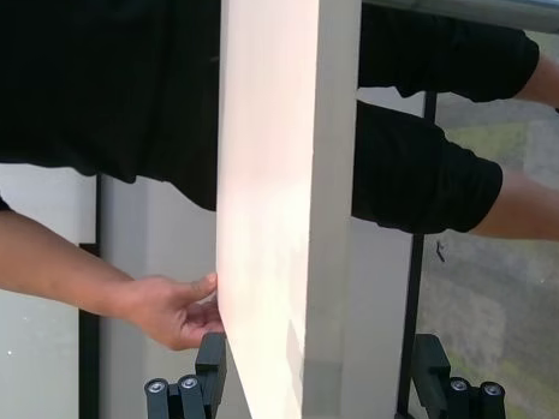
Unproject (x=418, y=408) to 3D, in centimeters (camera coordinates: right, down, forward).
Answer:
(46.6, 66.7, 153.4)

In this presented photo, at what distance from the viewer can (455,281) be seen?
1.369m

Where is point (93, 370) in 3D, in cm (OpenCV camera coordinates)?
(-52.3, 45.3, 131.3)

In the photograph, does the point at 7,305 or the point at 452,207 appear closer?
the point at 452,207

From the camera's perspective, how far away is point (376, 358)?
5.173 feet

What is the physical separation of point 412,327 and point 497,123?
725 mm

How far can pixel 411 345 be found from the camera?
5.160 feet

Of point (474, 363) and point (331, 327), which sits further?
point (474, 363)

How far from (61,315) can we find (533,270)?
1217mm

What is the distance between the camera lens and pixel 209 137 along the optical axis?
0.591 meters

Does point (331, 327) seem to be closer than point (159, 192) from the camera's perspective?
Yes

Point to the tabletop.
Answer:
[273,175]

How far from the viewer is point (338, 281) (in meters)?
0.158

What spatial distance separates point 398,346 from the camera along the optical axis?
1596mm

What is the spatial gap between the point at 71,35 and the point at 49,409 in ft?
3.851

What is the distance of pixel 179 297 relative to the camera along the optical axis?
50.8 cm

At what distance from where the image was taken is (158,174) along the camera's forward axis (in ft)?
2.070
